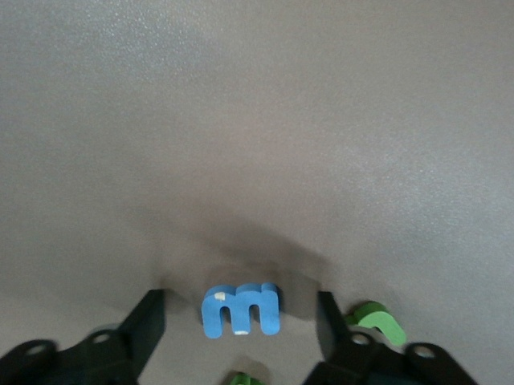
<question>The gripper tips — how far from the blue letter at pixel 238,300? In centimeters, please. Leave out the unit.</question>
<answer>2.4</answer>
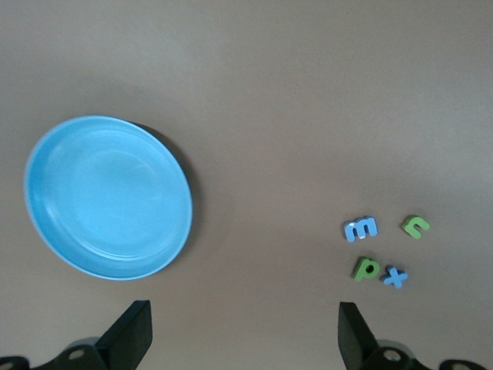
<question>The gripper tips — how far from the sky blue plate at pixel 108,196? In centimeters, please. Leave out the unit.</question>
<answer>29.5</answer>
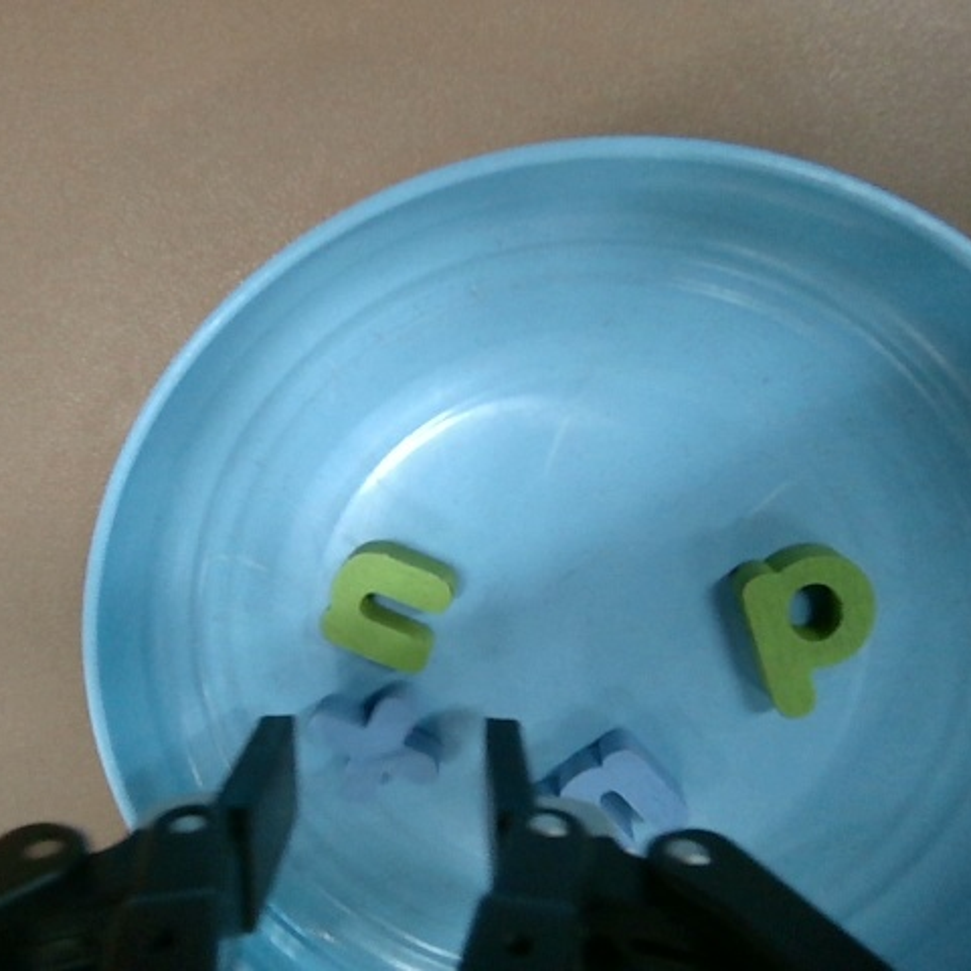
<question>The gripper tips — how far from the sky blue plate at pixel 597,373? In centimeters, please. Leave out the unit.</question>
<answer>9.6</answer>
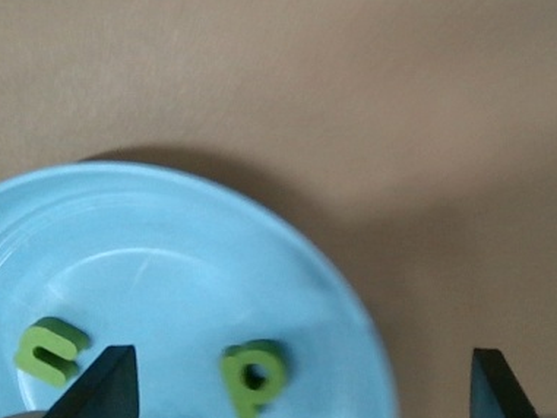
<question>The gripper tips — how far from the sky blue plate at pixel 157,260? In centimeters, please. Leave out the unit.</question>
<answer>8.8</answer>
